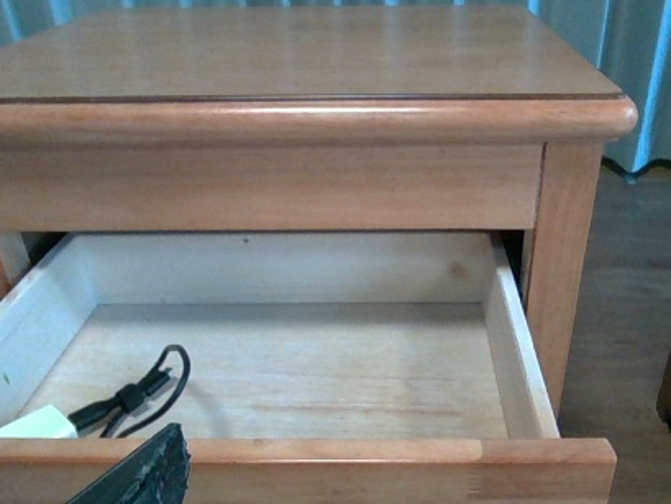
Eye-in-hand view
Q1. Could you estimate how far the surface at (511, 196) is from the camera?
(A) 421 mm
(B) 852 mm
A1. A

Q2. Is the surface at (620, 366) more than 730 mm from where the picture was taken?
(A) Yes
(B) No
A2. A

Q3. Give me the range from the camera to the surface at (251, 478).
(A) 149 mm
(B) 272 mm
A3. B

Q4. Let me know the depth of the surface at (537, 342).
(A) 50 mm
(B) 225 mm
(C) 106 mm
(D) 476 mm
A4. D

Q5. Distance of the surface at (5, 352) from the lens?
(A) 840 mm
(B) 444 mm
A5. B

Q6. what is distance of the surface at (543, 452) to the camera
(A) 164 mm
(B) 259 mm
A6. B

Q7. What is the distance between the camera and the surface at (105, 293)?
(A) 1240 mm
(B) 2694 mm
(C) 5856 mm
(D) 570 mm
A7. D

